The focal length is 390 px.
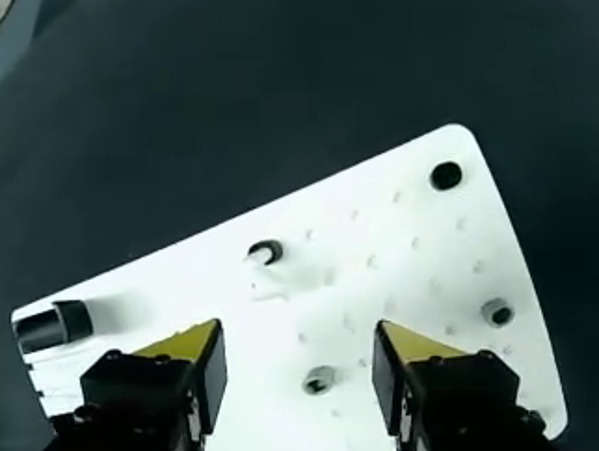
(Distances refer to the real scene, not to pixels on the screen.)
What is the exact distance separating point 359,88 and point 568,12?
0.121m

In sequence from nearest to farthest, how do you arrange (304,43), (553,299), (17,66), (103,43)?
(553,299), (304,43), (103,43), (17,66)

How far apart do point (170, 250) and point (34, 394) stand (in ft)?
0.596

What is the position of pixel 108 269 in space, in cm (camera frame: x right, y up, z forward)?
(-10.6, -2.7, 20.1)

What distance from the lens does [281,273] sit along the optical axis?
17.0 cm

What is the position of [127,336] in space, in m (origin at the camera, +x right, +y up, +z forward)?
(-0.091, -0.061, 0.190)

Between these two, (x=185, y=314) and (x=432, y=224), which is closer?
(x=432, y=224)

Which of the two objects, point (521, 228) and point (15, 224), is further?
point (15, 224)

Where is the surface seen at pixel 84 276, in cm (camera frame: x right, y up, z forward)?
(-12.6, -3.3, 20.6)

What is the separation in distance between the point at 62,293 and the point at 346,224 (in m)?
0.171

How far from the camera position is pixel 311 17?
174mm

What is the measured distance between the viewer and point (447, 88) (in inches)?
6.28

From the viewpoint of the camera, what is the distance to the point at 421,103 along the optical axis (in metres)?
0.163

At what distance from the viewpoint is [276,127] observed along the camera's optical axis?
17.8 centimetres

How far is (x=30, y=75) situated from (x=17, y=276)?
0.145m

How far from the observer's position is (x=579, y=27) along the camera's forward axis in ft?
0.465

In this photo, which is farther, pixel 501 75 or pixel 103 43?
pixel 103 43

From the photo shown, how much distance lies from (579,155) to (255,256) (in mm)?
152

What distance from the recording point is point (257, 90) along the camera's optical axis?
18.0 centimetres

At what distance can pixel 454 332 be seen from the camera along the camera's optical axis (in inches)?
6.01

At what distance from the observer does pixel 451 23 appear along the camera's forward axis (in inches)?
6.22

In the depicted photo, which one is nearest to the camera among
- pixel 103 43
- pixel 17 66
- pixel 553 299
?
pixel 553 299

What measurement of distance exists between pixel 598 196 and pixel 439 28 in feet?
0.360
